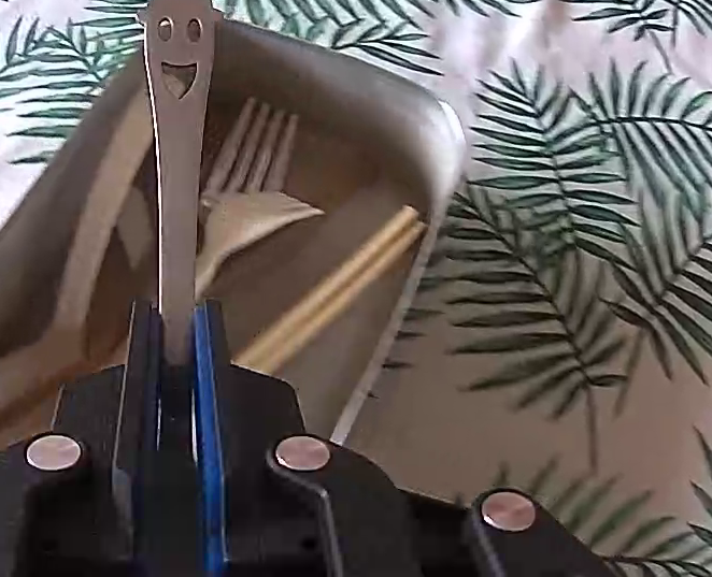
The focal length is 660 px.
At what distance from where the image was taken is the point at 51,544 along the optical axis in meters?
0.069

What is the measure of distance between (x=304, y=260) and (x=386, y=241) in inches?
1.27

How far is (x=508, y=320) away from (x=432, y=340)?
0.032m

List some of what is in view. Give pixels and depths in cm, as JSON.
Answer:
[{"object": "smiley-face handle", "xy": [174, 125], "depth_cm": 13.5}, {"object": "grey utensil tray", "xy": [395, 109], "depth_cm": 23.2}]

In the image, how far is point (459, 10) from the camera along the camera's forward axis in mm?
318

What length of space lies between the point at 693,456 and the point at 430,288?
0.435 feet

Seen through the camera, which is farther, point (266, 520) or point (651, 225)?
point (651, 225)

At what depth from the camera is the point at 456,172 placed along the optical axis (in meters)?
0.212

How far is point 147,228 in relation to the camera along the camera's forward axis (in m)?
0.230

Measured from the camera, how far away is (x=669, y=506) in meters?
0.230

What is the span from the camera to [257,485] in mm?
84

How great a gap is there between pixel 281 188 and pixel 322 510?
0.193 m

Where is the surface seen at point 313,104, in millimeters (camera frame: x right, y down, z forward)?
(-15, -70, 247)

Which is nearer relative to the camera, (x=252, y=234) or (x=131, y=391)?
(x=131, y=391)

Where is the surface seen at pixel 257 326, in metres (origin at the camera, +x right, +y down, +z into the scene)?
(-0.035, 0.014, 0.238)

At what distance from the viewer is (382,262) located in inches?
9.94

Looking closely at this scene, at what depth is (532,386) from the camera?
0.244 meters

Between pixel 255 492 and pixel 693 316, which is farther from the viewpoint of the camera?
pixel 693 316
